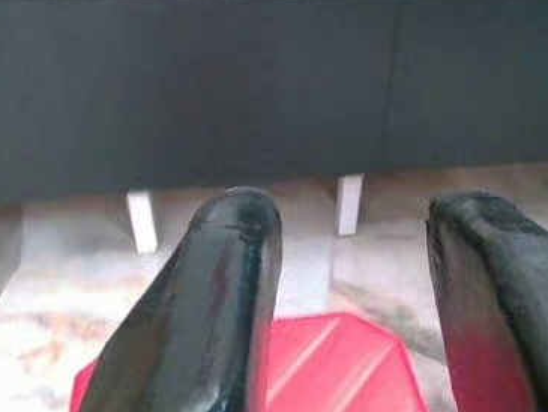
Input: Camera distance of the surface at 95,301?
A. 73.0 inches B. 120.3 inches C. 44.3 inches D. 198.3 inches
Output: C
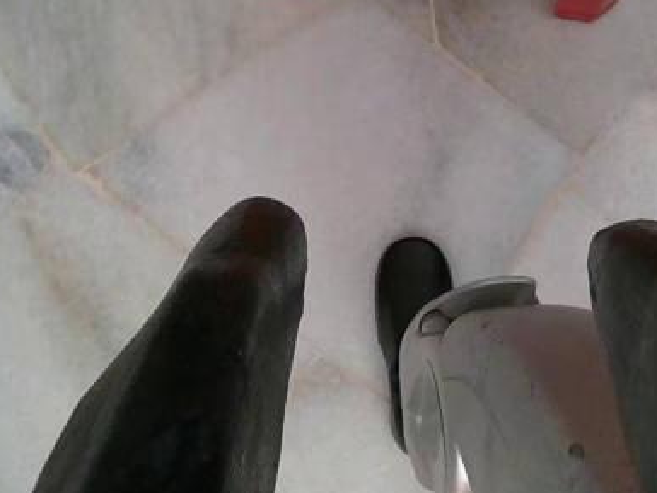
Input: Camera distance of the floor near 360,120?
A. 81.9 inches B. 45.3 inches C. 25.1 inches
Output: C
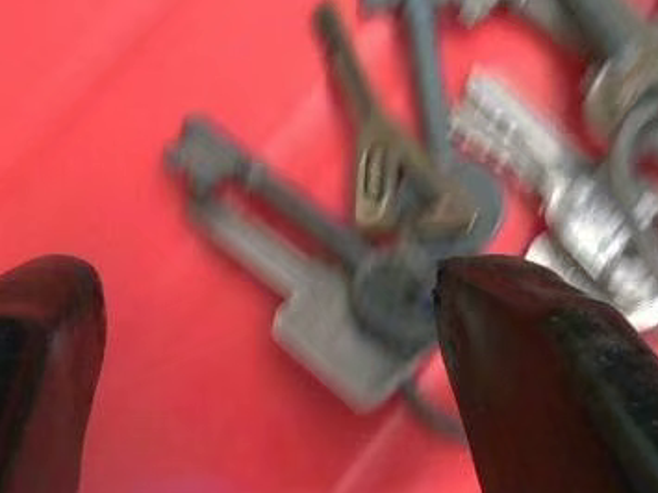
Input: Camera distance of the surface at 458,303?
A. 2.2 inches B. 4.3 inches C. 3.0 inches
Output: B
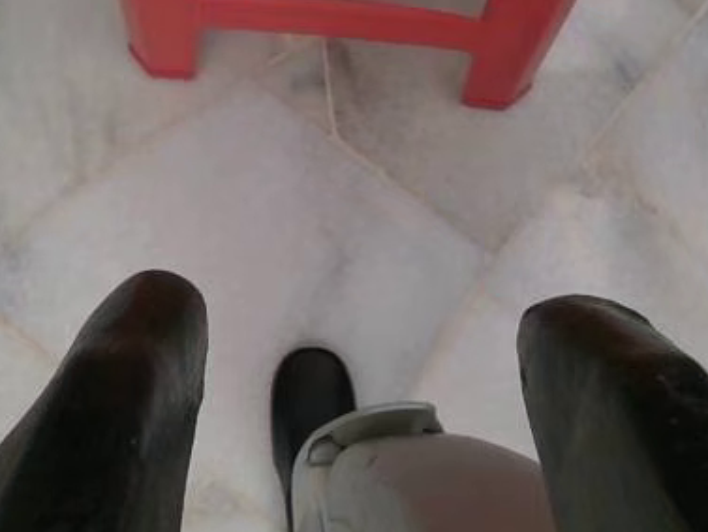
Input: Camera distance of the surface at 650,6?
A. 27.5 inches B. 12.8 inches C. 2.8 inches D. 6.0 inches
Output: A
